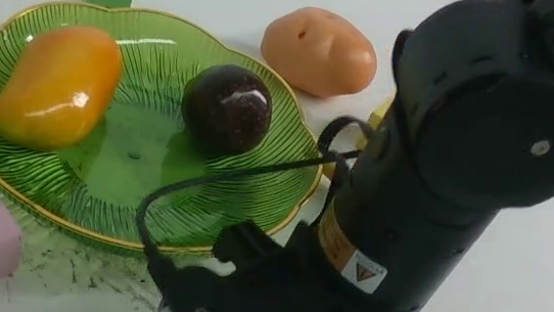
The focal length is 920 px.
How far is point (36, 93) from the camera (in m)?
0.579
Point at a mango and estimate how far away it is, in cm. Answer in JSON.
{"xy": [54, 99], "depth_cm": 58.1}
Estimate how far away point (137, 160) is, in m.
0.623
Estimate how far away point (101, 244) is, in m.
0.547
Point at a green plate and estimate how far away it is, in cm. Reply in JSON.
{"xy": [81, 184], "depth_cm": 59.0}
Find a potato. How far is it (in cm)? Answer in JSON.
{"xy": [317, 51], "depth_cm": 70.7}
